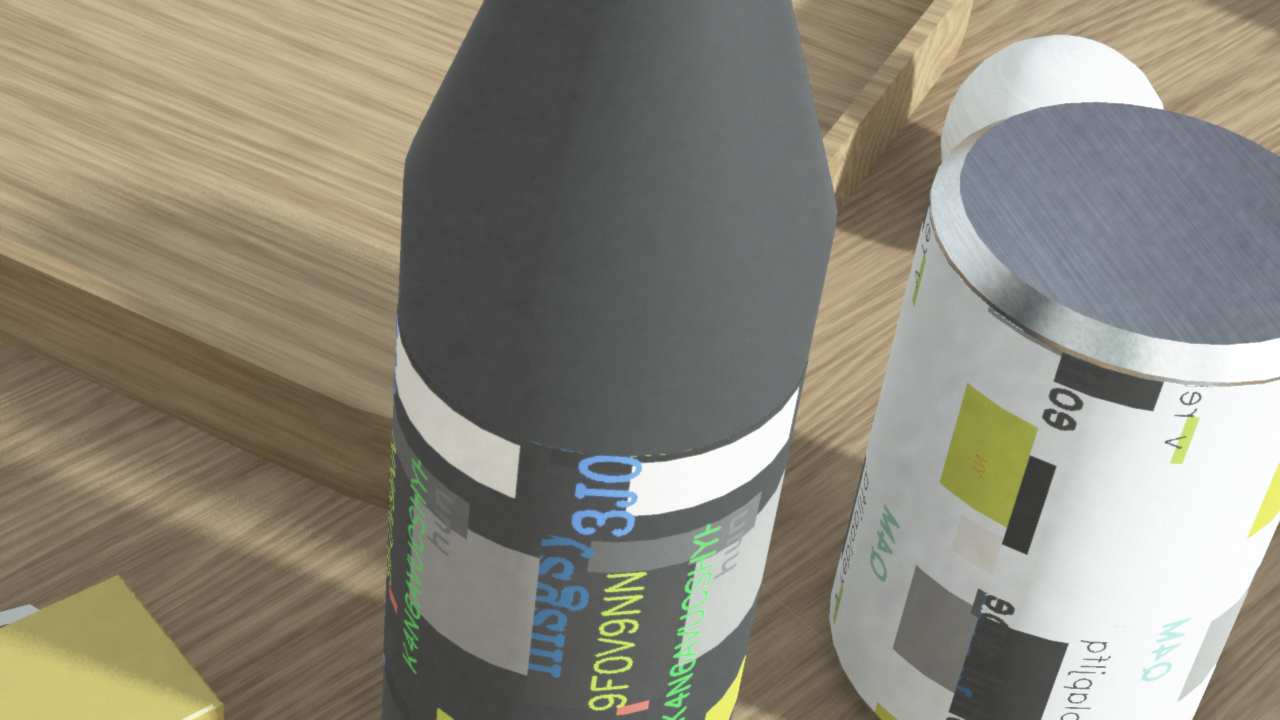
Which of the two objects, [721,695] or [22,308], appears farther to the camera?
[22,308]

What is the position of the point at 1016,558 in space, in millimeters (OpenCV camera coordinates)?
(63, 33, 350)

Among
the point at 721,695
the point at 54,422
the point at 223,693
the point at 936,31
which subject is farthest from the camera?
the point at 936,31

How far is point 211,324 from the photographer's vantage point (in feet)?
1.51

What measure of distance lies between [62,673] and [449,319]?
0.368 feet

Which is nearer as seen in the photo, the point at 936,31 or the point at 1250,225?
the point at 1250,225

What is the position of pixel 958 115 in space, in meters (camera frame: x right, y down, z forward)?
(0.076, -0.058, 0.496)

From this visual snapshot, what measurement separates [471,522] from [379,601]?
0.392ft

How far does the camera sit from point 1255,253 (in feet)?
1.11

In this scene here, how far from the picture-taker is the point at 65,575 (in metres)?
0.41

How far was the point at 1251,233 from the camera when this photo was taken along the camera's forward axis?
1.126 ft

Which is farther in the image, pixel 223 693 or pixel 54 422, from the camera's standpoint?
pixel 54 422

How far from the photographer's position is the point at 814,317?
290 mm

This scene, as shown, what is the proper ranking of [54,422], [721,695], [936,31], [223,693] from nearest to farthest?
[721,695] < [223,693] < [54,422] < [936,31]

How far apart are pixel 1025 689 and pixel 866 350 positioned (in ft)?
0.43

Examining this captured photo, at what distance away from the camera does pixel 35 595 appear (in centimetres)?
40.0

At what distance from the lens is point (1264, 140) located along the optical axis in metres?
0.57

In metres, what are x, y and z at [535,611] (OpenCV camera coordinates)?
(-0.015, 0.036, 0.300)

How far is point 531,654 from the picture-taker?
1.005 feet

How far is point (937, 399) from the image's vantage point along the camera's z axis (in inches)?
13.70

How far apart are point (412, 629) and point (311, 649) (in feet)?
0.27

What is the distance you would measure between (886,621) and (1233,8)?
12.37 inches
